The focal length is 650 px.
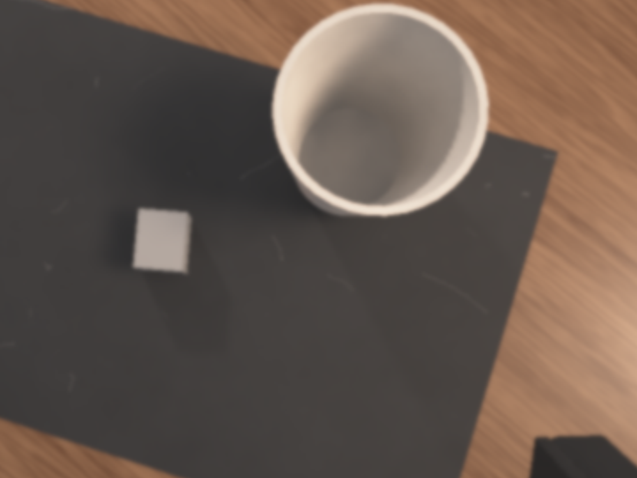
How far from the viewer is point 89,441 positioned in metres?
0.305

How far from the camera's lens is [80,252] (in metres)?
0.315

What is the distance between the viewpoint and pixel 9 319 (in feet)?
1.008

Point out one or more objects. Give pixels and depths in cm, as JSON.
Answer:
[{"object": "cup", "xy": [379, 110], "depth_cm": 32.7}, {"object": "block", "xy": [161, 241], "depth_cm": 30.1}]

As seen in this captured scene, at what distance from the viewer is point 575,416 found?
0.330 metres

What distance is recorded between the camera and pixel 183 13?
33.4 centimetres

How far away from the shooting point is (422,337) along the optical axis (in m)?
0.327

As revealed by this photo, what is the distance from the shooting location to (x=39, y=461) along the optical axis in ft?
0.989

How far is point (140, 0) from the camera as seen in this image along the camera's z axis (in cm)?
33.3
